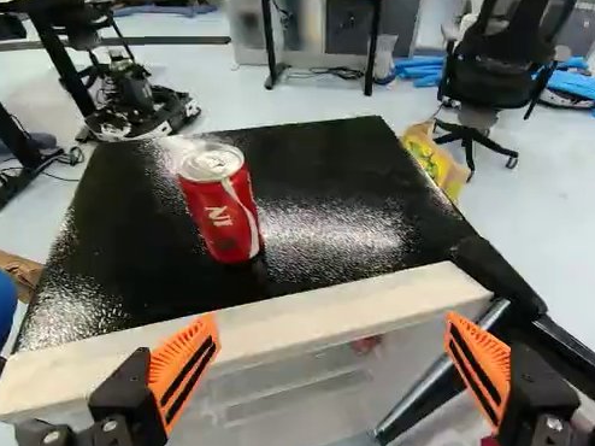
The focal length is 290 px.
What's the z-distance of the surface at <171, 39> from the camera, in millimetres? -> Depth: 3800 millimetres.
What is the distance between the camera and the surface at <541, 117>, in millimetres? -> I'd say 2263 millimetres.
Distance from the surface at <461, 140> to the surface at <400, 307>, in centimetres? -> ~212.0 centimetres
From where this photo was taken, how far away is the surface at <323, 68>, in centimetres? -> The depth is 293.8 centimetres.
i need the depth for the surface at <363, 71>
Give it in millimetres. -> The surface at <363, 71> sits about 2861 millimetres away.
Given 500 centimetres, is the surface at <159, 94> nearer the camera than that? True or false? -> true
